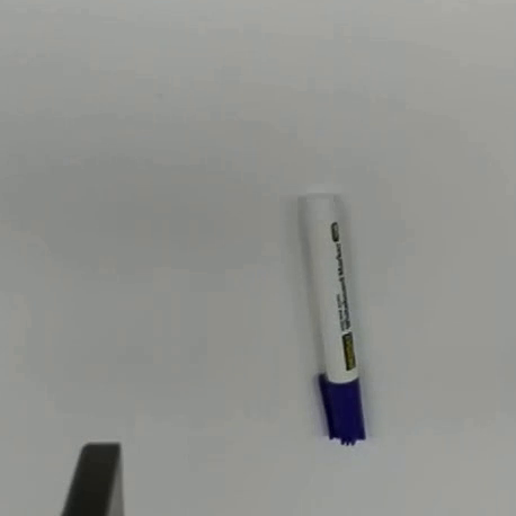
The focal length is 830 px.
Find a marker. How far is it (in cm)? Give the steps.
Position in the image: (335, 316)
Opposite edges: (320, 194), (346, 442)
Size in pixels = √((346 − 320)² + (442 − 194)²) = 249 px
True size ≈ 13.2 cm
Distance from the camera = focal length × true size ÷ size in pixels = 830 × 13.2 ÷ 249 = 44.0 cm
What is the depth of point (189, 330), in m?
0.427
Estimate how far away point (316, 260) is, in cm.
39.7
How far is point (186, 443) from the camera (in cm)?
45.5
